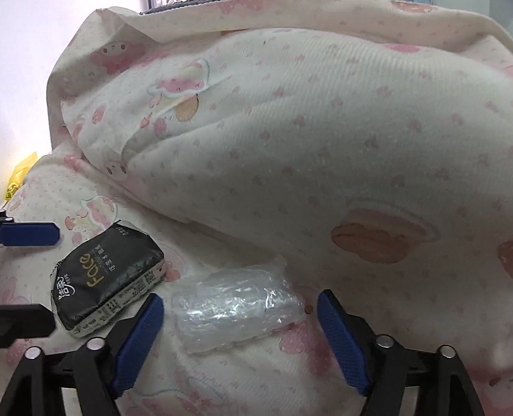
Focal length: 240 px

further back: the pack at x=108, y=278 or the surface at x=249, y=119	pack at x=108, y=278
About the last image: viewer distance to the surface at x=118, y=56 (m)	0.207
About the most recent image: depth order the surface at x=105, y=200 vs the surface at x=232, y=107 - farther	surface at x=105, y=200
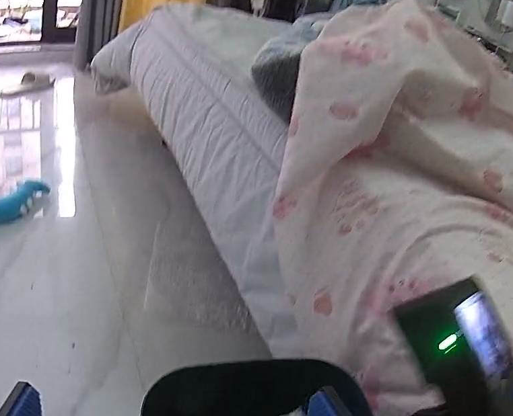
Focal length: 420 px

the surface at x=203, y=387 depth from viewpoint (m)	0.358
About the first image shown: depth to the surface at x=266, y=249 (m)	0.107
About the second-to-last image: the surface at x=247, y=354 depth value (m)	0.104
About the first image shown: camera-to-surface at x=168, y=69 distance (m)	0.128
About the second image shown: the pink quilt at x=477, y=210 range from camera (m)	0.401
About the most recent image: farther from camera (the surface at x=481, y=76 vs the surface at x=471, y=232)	surface at x=481, y=76
